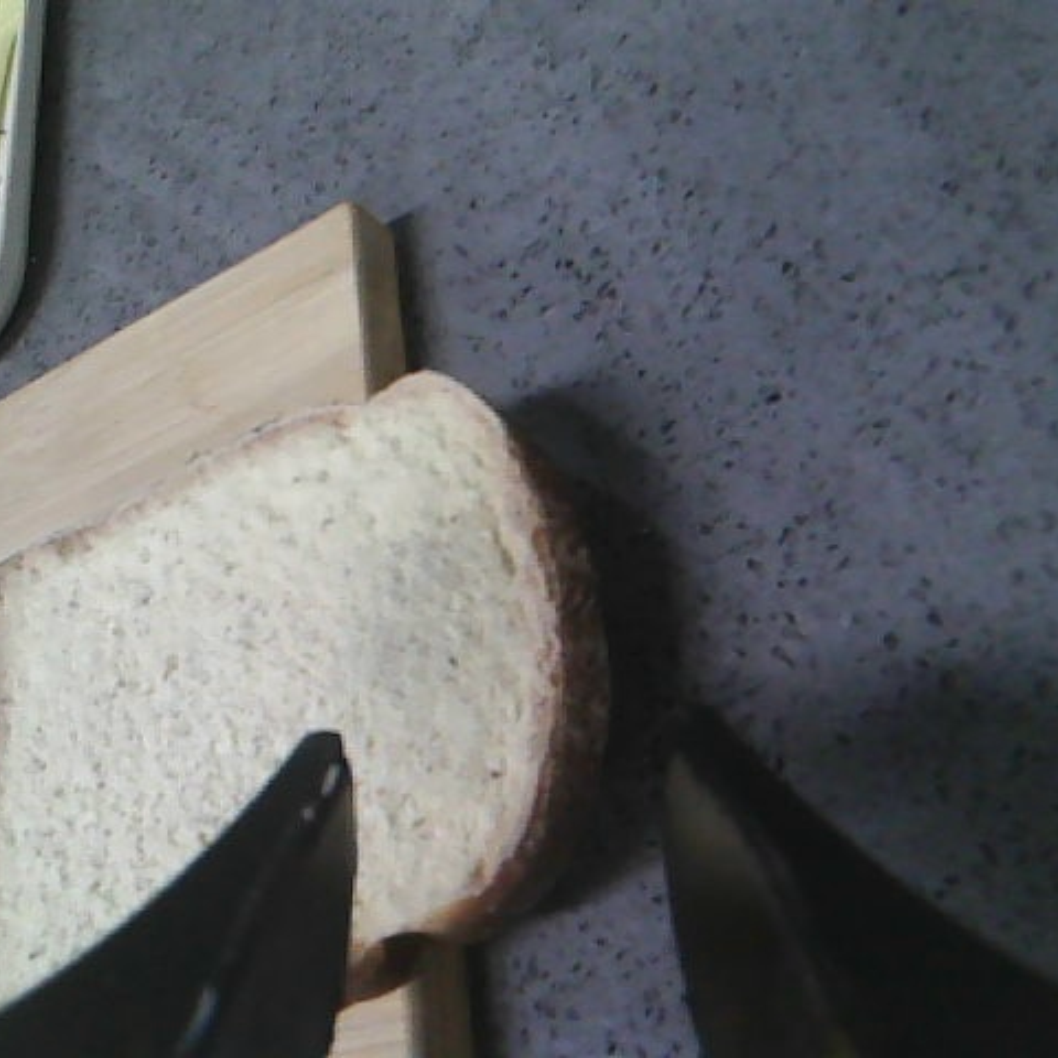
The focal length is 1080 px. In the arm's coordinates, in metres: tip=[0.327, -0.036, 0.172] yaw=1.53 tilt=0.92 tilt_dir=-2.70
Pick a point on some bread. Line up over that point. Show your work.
Bread: at (366, 571)
Spot straight below the gripper: (759, 858)
Gap right in the image ≈ -0.053 m
Gap up in the image ≈ 0.049 m
Image right, in the arm's axes = (cos(yaw), sin(yaw)) = (cos(1.53), sin(1.53)) = (0.041, 0.999)
Image up, in the arm's axes = (-sin(yaw), cos(yaw)) = (-0.999, 0.041)
Move = gap right × image right + gap up × image up = -0.053 × (0.041, 0.999) + 0.049 × (-0.999, 0.041) = (-0.051, -0.051) m
New position = tip + move = (0.327, -0.036) + (-0.051, -0.051) = (0.276, -0.087) m
Distance to move = √((-0.051)² + (-0.051)²) = 0.072 m
Lined up already (within 0.02 m)? 0.072 ≥ 0.02, so no
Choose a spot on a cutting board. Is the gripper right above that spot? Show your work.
Cutting board: at (294, 329)
Spot straight below the gripper: (759, 858)
Gap right in the image ≈ -0.090 m
Gap up in the image ≈ 0.120 m
Image right, in the arm's axes = (cos(yaw), sin(yaw)) = (cos(1.53), sin(1.53)) = (0.041, 0.999)
Image up, in the arm's axes = (-sin(yaw), cos(yaw)) = (-0.999, 0.041)
Move = gap right × image right + gap up × image up = -0.090 × (0.041, 0.999) + 0.120 × (-0.999, 0.041) = (-0.124, -0.085) m
New position = tip + move = (0.327, -0.036) + (-0.124, -0.085) = (0.203, -0.121) m
Distance to move = √((-0.124)² + (-0.085)²) = 0.150 m
Lined up (within 0.02 m)? 0.150 ≥ 0.02, so no
